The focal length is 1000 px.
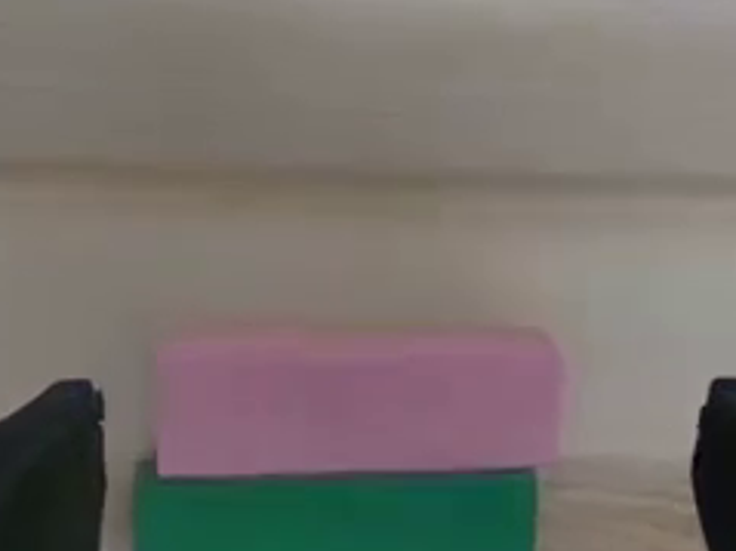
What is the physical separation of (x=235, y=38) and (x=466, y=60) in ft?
0.143

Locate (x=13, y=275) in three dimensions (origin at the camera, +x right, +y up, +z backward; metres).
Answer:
(-0.065, 0.000, -0.180)

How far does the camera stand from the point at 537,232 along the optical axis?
0.643 ft

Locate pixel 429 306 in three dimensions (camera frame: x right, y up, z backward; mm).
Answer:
(12, -6, -194)

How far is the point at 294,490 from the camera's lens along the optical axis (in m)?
0.181

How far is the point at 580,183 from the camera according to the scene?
0.642 ft

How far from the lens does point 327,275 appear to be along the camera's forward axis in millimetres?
190

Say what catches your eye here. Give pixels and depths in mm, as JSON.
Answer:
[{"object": "pink block", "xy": [355, 401], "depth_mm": 190}, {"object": "green block", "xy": [331, 540], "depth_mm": 183}]

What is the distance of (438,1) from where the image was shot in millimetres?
186

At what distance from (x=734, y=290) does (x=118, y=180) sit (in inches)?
4.86

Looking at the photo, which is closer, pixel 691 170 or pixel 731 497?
pixel 731 497

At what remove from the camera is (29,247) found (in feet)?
0.590

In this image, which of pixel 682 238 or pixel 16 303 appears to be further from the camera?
pixel 682 238

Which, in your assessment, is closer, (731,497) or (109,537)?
(731,497)

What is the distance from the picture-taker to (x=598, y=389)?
203mm

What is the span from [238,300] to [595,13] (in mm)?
87

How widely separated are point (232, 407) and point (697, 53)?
112mm

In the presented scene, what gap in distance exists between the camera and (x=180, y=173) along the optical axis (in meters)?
0.182
